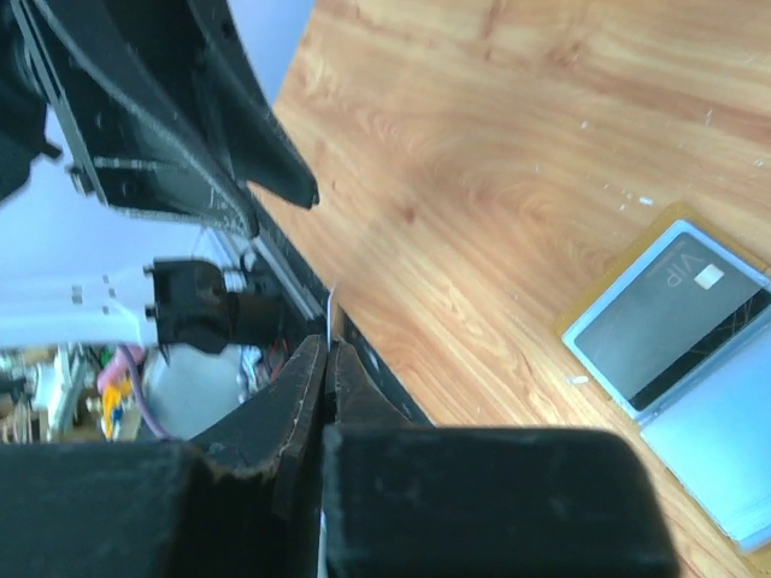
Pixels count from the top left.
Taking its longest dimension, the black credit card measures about 8 centimeters.
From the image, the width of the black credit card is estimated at 5 centimeters.
